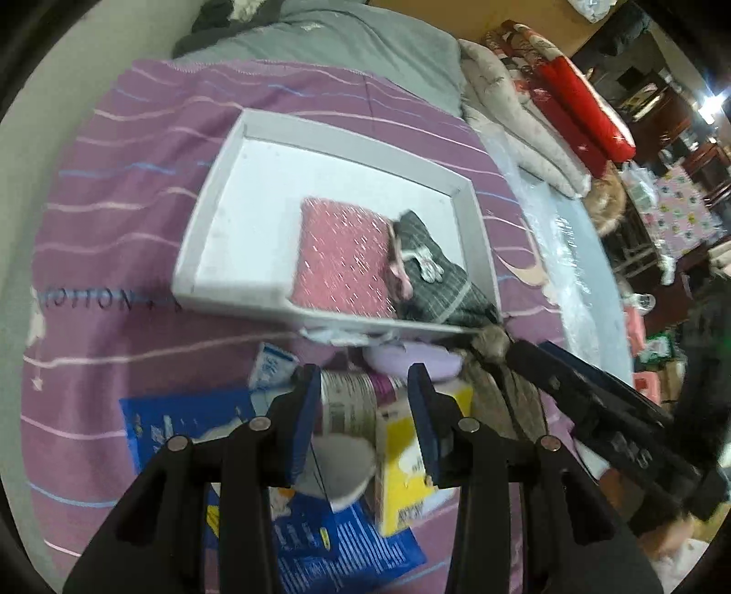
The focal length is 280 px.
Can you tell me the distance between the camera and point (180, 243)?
0.591 ft

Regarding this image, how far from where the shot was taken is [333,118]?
0.886 ft

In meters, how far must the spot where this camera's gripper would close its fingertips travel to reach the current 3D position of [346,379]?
0.043

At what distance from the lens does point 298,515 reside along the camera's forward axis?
100mm

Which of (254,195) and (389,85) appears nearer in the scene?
(254,195)

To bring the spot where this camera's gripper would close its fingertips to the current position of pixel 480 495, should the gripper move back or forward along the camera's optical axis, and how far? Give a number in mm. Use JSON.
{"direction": "back", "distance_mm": 82}

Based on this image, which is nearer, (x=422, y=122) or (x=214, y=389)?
(x=214, y=389)

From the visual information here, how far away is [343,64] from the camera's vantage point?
0.384 meters

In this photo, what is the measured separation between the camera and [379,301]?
0.701 ft

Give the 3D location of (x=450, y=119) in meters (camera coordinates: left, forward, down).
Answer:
(-0.142, 0.372, -0.297)

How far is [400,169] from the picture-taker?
29.7 cm

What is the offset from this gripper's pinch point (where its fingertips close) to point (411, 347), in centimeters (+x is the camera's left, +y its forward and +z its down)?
(-3.1, 4.3, -0.6)

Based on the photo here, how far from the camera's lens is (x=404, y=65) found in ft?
1.612

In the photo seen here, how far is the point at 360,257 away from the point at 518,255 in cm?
22.9

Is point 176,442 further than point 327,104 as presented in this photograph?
No

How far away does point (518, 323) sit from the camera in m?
0.279

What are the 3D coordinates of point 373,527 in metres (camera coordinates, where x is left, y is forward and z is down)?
(-0.007, 0.150, 0.157)

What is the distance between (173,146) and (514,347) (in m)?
0.308

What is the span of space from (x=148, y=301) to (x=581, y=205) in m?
1.339

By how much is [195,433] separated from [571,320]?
2.025 ft

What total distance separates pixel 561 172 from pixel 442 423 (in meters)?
1.031

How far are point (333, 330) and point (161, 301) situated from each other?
0.128m

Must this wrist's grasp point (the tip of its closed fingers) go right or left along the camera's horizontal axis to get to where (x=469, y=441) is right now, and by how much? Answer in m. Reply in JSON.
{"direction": "right", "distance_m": 0.030}

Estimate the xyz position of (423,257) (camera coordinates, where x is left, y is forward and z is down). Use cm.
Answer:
(-4.8, 21.6, -3.4)

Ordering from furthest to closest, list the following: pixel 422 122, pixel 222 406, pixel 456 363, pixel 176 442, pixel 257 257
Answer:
1. pixel 422 122
2. pixel 257 257
3. pixel 456 363
4. pixel 222 406
5. pixel 176 442

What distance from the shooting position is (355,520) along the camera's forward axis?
15.0cm

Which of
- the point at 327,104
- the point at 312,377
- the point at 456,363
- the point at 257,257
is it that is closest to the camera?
the point at 312,377
